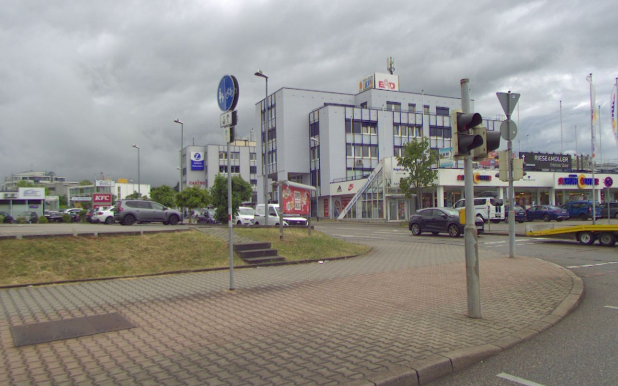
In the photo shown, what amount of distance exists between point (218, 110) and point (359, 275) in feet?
13.4

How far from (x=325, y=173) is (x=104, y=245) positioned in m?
50.4

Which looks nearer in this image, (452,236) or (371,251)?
(371,251)

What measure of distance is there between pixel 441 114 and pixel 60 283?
65.1m

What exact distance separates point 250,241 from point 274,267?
137 centimetres

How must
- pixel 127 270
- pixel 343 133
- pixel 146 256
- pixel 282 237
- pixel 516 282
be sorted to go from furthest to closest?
pixel 343 133
pixel 282 237
pixel 146 256
pixel 127 270
pixel 516 282

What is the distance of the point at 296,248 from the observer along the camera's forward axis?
12505mm

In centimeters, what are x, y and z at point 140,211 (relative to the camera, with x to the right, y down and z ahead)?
(-1080, 114, 2974)

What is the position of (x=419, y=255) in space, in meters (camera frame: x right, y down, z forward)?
(3.02, 1.65, 13.26)

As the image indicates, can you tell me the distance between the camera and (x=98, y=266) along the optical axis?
9.28 meters

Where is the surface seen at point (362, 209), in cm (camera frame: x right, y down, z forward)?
(524, 162, 4757)

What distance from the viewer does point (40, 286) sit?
308 inches

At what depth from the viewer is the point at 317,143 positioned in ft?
204

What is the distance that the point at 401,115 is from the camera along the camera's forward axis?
212 feet

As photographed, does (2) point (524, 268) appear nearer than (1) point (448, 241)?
Yes

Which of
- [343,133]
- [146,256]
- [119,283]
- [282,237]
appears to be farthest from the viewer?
[343,133]

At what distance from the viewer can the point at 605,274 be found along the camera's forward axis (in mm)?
10796

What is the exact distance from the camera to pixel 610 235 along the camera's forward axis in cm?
1866

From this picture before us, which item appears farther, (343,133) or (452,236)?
(343,133)

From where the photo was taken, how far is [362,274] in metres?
9.46

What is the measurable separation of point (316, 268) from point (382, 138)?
54044 mm

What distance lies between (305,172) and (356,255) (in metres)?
52.1

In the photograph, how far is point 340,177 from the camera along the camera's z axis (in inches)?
2348
